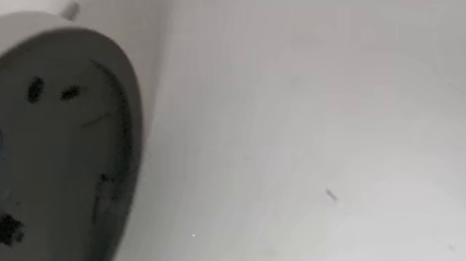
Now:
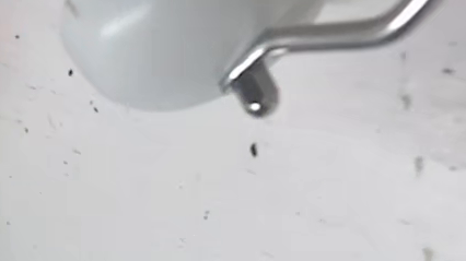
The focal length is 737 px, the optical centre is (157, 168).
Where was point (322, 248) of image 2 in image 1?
out of view
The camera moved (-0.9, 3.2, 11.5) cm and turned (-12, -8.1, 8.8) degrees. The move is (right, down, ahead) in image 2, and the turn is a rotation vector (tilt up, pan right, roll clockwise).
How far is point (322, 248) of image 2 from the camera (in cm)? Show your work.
In image 1: out of view, so can't triangulate
Estimated depth ≈ 17.0 cm
